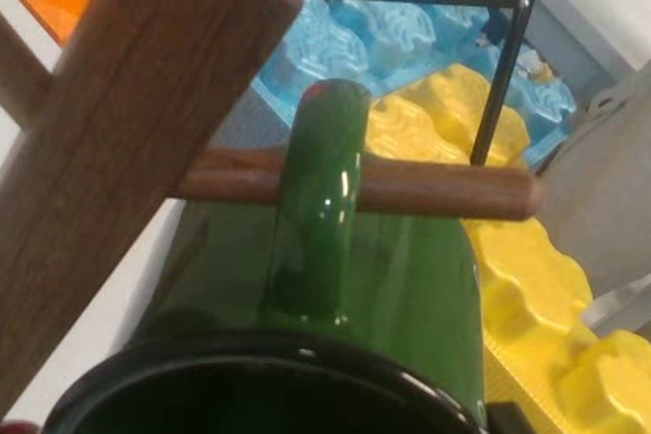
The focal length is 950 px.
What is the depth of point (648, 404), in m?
0.814
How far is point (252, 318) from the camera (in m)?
0.150
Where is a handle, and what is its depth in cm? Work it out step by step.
Pixel: (315, 220)
Edge pixels: (279, 196), (354, 204)
Size in the image = √((354 − 279)² + (204 − 196)²) = 75 px
True size ≈ 1.2 cm
Depth = focal length × true size ÷ size in the image = 950 × 1.2 ÷ 75 = 15.2 cm
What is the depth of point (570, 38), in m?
1.147
